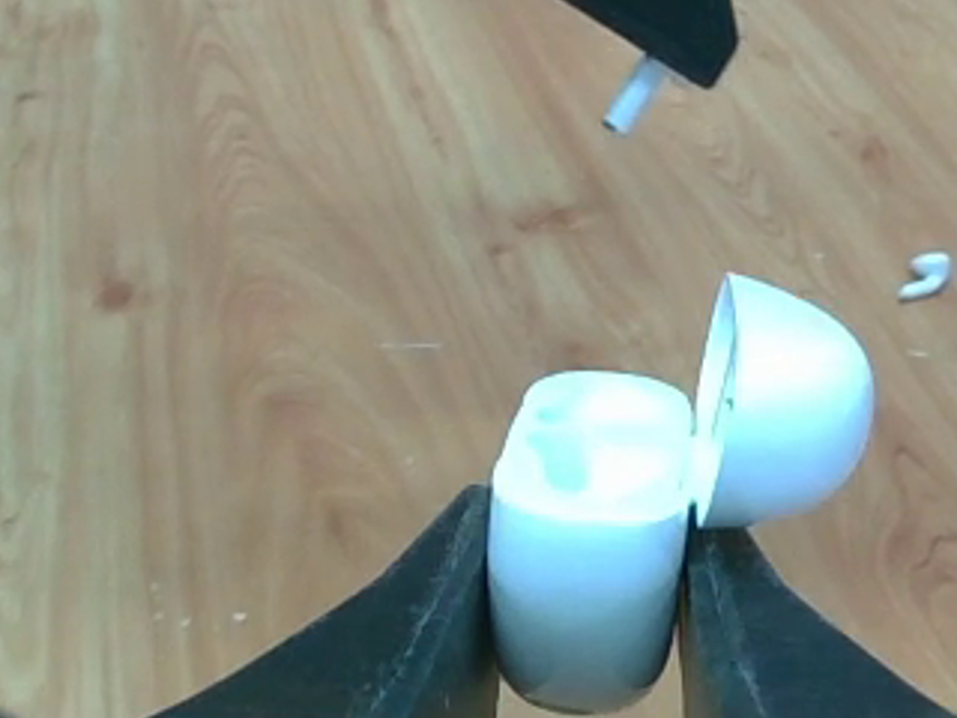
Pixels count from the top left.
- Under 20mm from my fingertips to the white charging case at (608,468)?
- No
